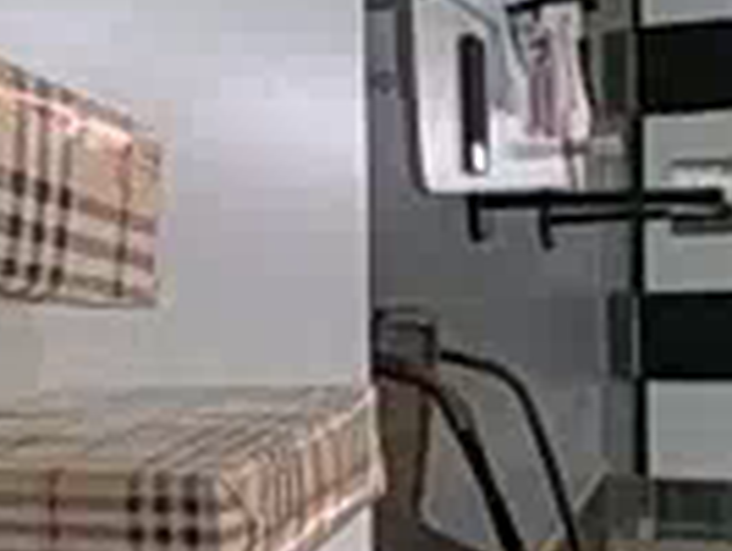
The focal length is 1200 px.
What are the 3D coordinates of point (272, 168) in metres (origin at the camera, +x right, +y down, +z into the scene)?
(-0.043, -0.048, 0.540)

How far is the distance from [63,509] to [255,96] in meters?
0.32

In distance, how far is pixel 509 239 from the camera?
18.355 ft

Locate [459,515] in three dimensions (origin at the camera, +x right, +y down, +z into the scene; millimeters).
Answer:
(373, 987, 4939)

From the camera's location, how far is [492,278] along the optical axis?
17.056 ft

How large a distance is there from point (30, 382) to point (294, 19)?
0.28 meters

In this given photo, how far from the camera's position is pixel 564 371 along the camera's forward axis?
7.23m

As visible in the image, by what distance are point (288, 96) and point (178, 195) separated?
0.420ft

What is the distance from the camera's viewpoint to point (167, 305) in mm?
440

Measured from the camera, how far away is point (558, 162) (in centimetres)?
196.2

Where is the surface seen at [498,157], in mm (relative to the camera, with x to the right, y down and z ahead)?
(163, -149, 1542)

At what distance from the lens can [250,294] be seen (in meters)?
0.51

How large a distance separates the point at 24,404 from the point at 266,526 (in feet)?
0.39

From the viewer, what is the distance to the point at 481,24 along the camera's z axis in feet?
4.71

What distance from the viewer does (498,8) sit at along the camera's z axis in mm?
1514

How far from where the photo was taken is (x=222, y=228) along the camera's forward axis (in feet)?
1.61
